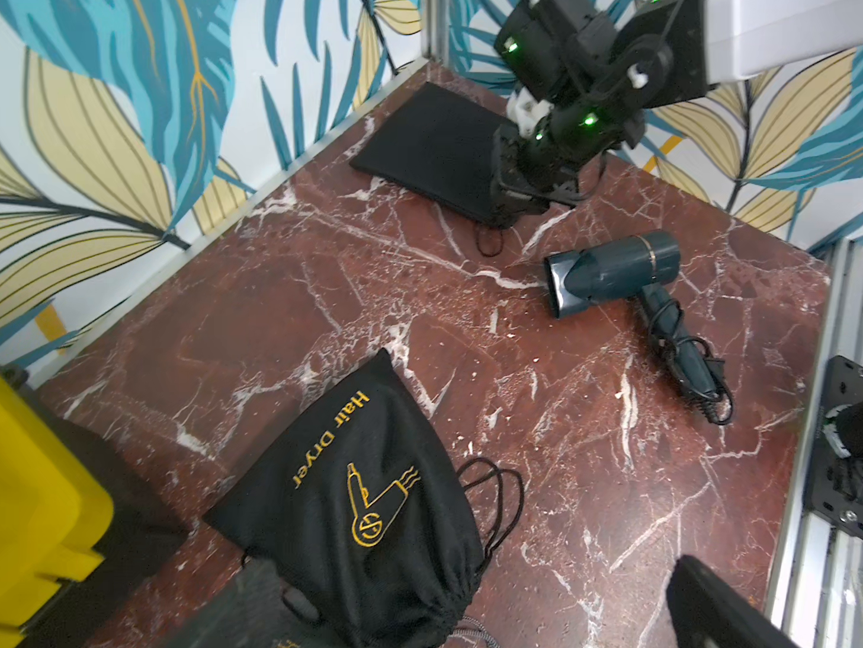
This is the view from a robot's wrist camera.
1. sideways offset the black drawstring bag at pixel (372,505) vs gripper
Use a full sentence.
Centering the tool tip on the black drawstring bag at pixel (372,505) calls for a sideways translation of 8.4 cm to the left.
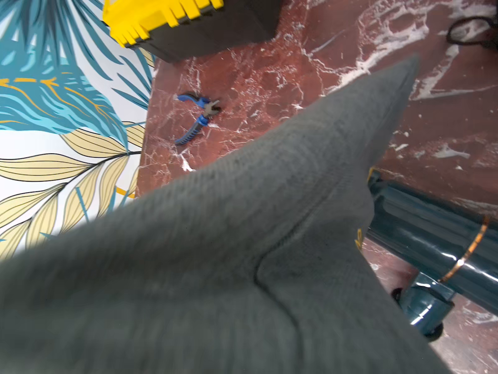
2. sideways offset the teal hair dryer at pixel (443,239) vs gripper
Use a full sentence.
Centering the tool tip on the teal hair dryer at pixel (443,239) calls for a sideways translation of 18.8 cm to the right.
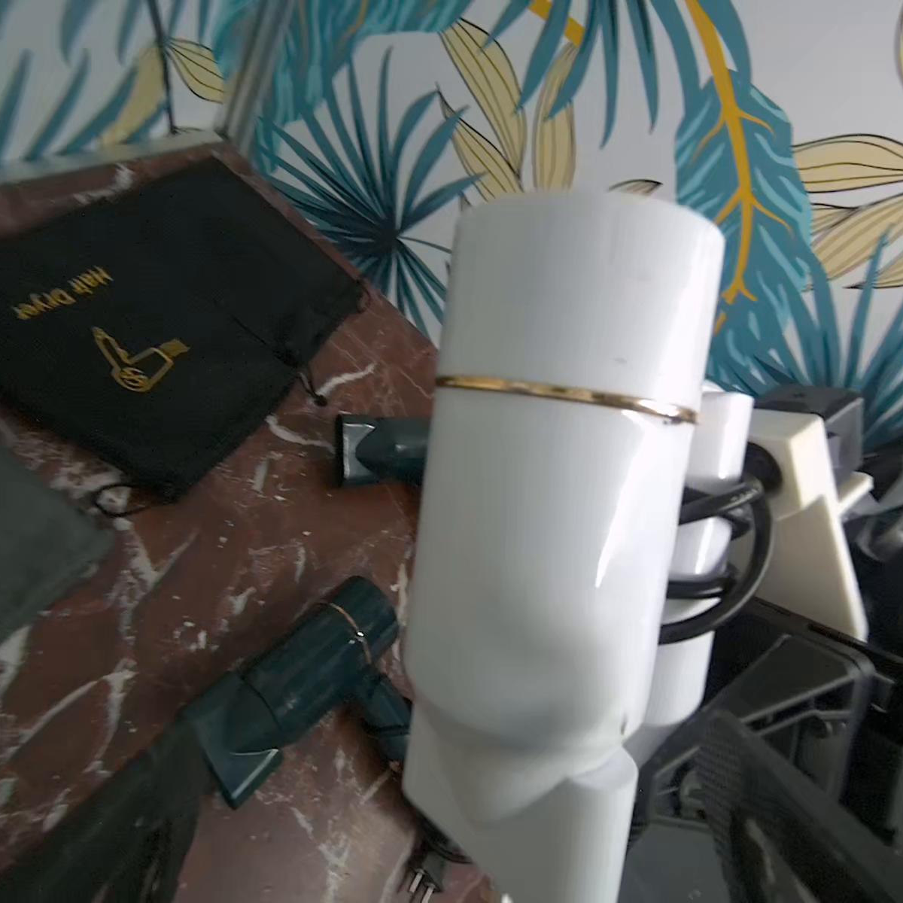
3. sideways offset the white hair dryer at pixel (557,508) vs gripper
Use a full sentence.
Centering the tool tip on the white hair dryer at pixel (557,508) calls for a sideways translation of 2.1 cm to the right.
